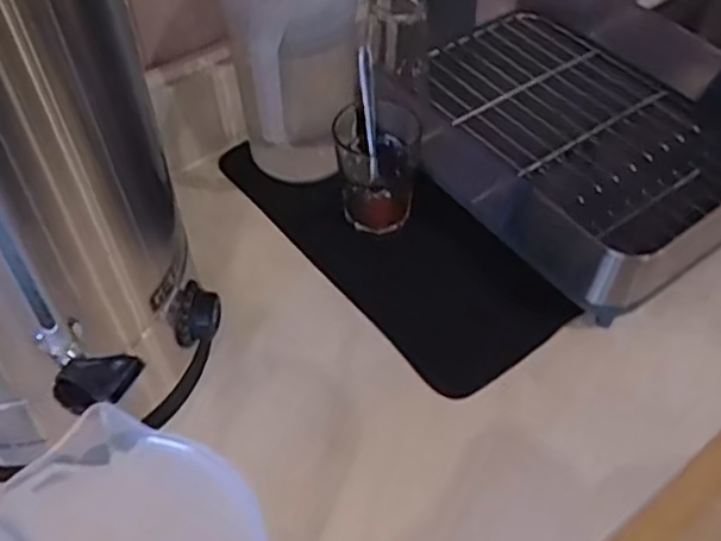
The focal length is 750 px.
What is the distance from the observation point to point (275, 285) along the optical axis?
0.736 metres

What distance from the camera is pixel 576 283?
66.0 cm

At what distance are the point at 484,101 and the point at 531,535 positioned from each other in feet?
1.578

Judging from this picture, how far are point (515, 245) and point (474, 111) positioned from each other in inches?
7.96

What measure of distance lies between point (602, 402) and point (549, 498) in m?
0.098

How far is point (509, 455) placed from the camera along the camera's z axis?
24.41 inches

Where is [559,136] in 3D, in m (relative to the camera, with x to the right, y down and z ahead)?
(0.220, -0.148, 0.820)

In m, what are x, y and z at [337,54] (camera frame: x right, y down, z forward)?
(-0.023, -0.211, 0.727)

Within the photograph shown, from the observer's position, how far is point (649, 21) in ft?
2.757

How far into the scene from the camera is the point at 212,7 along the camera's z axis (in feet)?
2.561

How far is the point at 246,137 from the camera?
32.71 inches

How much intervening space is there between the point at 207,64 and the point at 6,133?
354 mm

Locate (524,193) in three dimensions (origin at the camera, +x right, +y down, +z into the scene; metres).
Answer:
(0.150, -0.071, 0.685)

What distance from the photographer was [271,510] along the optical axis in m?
0.592

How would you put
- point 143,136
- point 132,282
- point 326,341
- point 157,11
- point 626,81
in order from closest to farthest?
point 143,136 < point 132,282 < point 326,341 < point 157,11 < point 626,81

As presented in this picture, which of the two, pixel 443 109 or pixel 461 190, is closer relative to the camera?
pixel 461 190

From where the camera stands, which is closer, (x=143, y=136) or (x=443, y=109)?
(x=143, y=136)

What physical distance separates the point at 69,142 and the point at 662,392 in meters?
0.522

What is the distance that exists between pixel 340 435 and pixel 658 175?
410 mm

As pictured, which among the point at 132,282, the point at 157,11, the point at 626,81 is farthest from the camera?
the point at 626,81

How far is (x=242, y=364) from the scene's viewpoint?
67.9cm

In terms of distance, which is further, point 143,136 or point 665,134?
point 665,134

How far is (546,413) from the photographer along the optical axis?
2.082 feet
